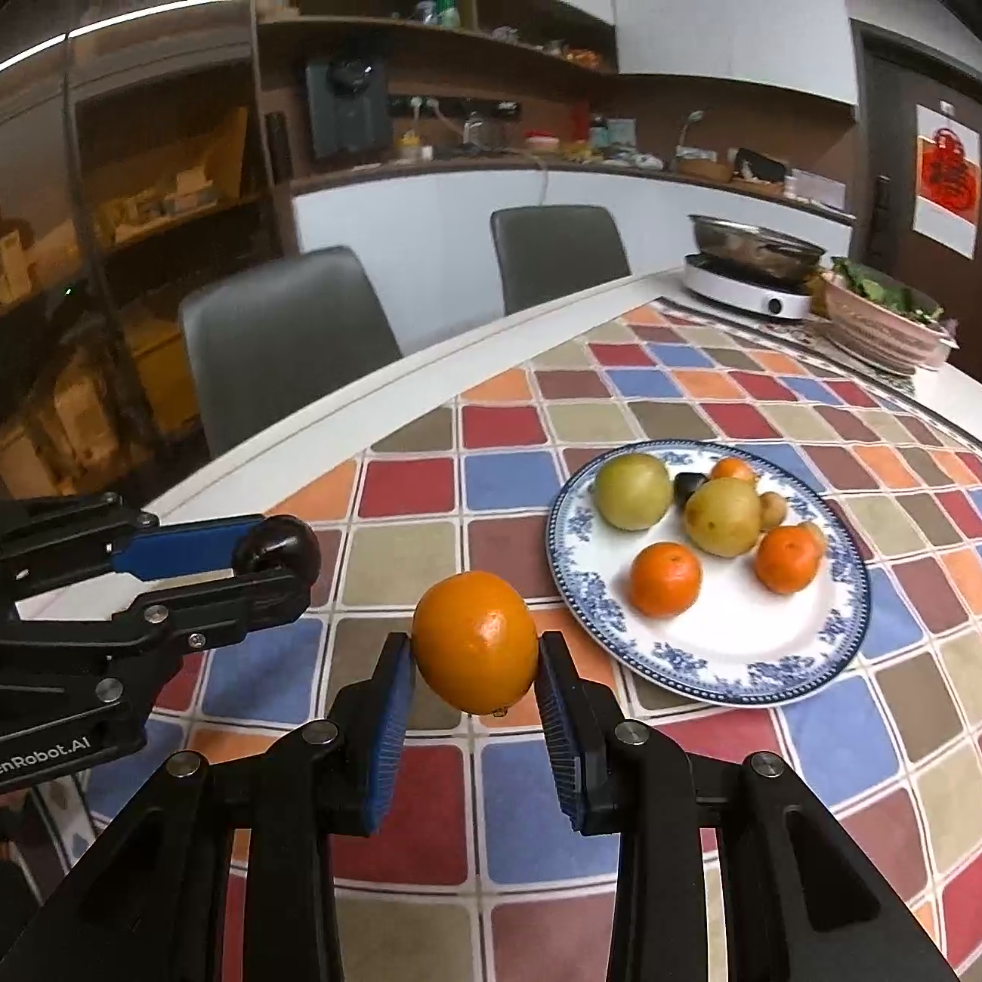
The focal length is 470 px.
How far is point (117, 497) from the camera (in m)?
0.133
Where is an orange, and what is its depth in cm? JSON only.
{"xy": [473, 625], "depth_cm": 10.6}
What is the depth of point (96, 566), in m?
0.118
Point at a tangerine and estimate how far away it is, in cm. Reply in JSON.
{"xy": [788, 554], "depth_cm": 22.0}
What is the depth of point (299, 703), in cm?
21.3
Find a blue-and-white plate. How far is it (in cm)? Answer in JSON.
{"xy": [745, 646], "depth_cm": 21.2}
